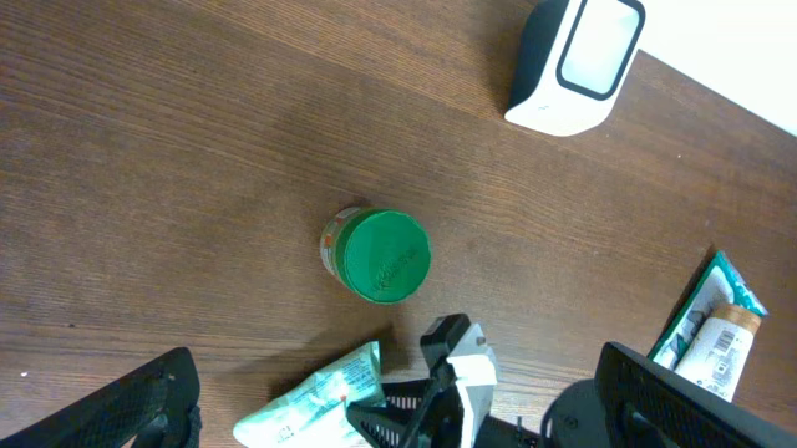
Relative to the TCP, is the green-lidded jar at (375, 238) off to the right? no
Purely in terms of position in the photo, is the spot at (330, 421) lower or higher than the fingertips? lower
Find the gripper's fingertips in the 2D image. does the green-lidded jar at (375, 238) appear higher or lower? higher
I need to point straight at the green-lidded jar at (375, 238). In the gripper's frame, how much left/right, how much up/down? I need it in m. left 0.017 m; down 0.058 m
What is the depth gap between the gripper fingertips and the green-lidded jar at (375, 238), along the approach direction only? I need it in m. 0.173 m
